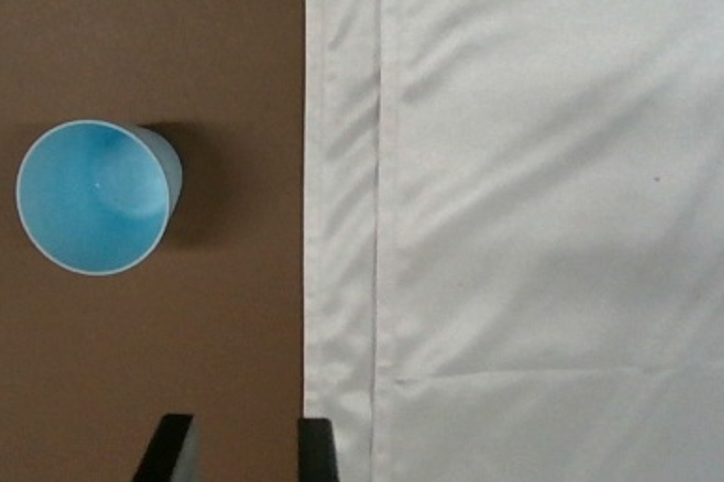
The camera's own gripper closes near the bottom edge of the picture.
displacement to the blue cup at 98,182, fingertip origin, gripper axes
No need to be exact.
Answer: Move the gripper 10 centimetres to the left, 5 centimetres up and 28 centimetres forward.
displacement to the cloth at 593,130, fingertip origin, gripper axes
No need to be exact.
Answer: Move the gripper 18 centimetres to the right, 8 centimetres up and 26 centimetres forward.
